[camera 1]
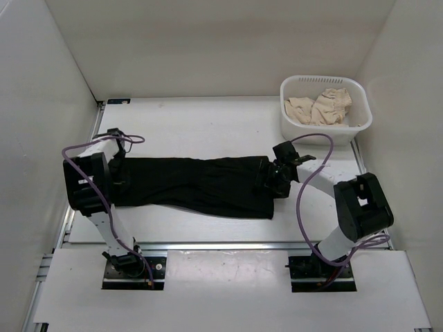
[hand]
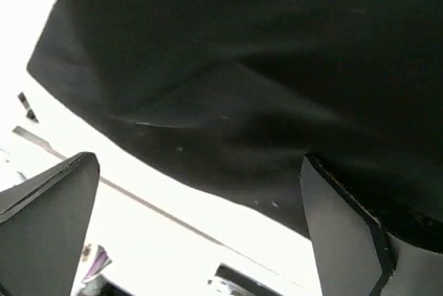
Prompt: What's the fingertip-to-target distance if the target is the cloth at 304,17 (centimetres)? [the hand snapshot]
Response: 6.7 centimetres

